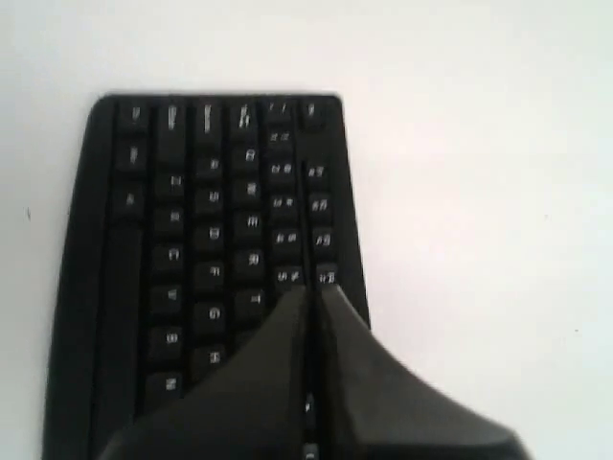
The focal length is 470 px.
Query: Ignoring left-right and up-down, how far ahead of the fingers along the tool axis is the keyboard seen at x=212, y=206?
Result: 12.3 cm.
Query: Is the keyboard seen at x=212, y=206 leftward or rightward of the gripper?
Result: Left.
